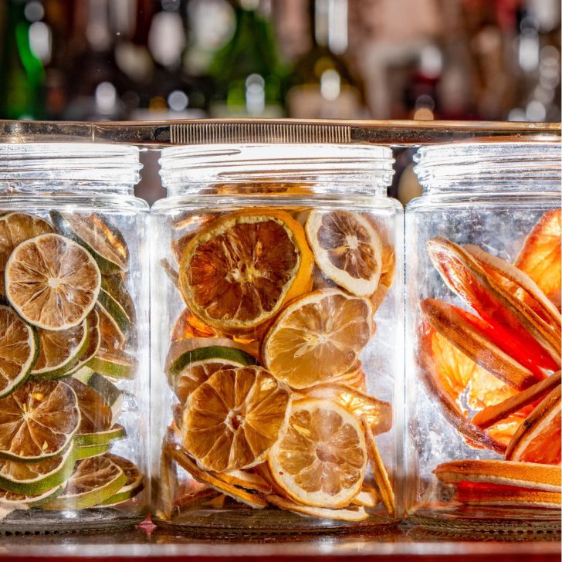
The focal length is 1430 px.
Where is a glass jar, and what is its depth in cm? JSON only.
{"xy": [483, 336], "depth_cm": 60.0}
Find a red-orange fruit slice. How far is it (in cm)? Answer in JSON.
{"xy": [495, 303], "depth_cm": 59.6}
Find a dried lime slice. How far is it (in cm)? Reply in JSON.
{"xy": [89, 484], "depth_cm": 59.5}
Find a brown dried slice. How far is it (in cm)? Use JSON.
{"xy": [501, 474], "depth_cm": 58.3}
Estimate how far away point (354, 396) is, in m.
0.603
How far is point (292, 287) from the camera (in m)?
0.589
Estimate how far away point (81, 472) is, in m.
0.593
